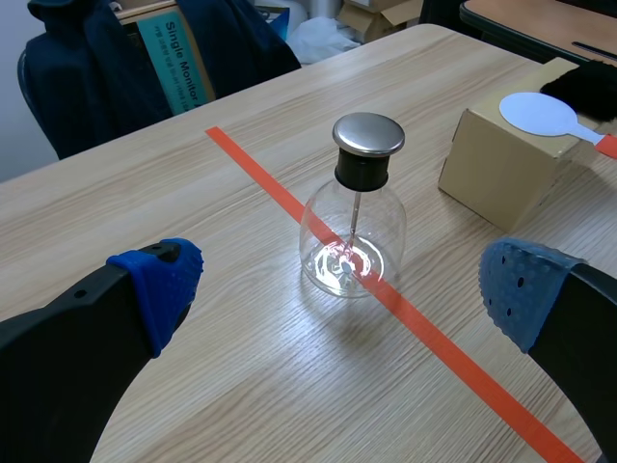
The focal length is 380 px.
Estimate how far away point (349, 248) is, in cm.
31.0
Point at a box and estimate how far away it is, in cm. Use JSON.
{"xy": [371, 26], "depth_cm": 208.4}
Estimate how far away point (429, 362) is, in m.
0.311
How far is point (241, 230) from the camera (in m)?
0.406
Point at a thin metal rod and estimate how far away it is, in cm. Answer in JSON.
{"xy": [359, 195], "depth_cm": 28.3}
